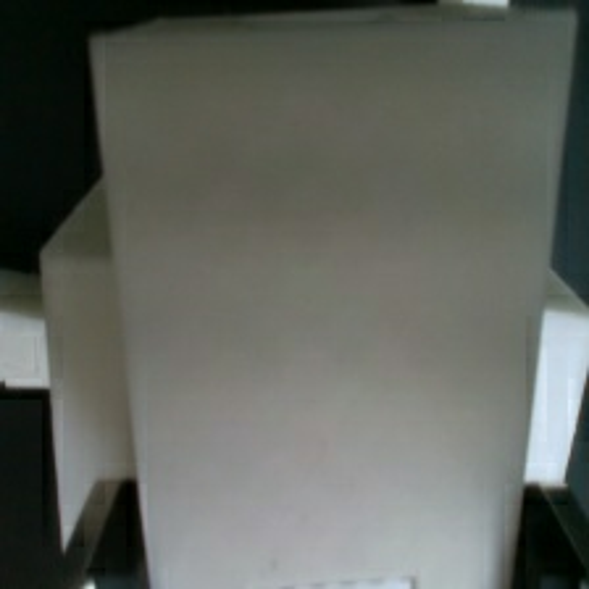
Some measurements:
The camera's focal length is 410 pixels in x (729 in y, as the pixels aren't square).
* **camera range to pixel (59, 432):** 4 in.
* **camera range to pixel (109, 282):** 3 in.
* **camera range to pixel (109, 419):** 4 in.
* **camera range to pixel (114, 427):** 4 in.
